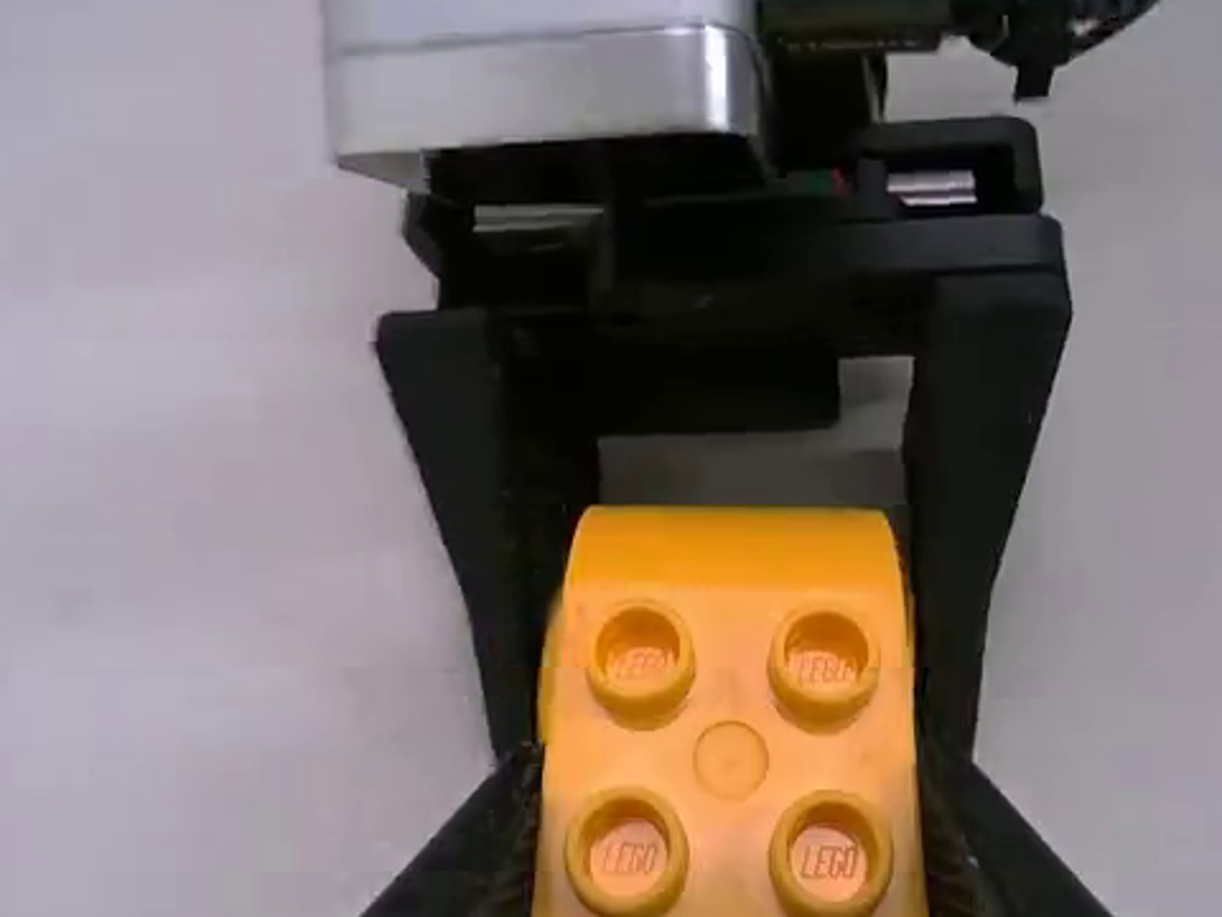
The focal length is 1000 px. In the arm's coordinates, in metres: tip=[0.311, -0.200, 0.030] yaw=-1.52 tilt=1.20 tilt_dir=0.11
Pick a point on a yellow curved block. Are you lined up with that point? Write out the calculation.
Yellow curved block: pixel (731, 755)
Where the gripper would land, going straight down: (732, 793)
Error right in the picture ≈ 0.002 m
Error up in the picture ≈ -0.002 m
Picture right, in the arm's axes = (cos(yaw), sin(yaw)) = (cos(-1.52), sin(-1.52)) = (0.051, -0.999)
Picture up, in the arm's axes = (-sin(yaw), cos(yaw)) = (0.999, 0.051)
Move = error right * picture right + error up * picture up = 0.002 * (0.051, -0.999) + (-0.002) * (0.999, 0.051) = (-0.002, -0.002) m
Goal = tip + move = (0.311, -0.200) + (-0.002, -0.002) = (0.309, -0.202) m
Length of the move = sqrt((-0.002)^2 + (-0.002)^2) = 0.003 m
Lined up (within 0.02 m)? 0.003 < 0.02, so yes
